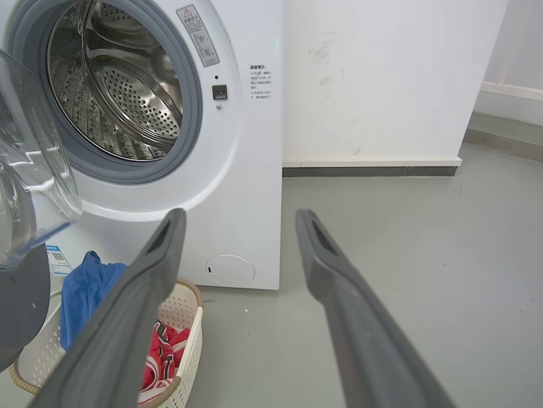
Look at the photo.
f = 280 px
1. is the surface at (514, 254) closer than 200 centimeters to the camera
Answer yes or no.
yes
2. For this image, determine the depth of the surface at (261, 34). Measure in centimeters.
~36.6 centimeters
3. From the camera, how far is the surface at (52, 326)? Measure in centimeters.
~47.5 centimeters
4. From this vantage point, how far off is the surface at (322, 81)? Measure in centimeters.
~96.7 centimeters
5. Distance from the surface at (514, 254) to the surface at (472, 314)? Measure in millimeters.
~285 millimeters
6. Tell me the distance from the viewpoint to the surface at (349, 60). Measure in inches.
~36.7 inches
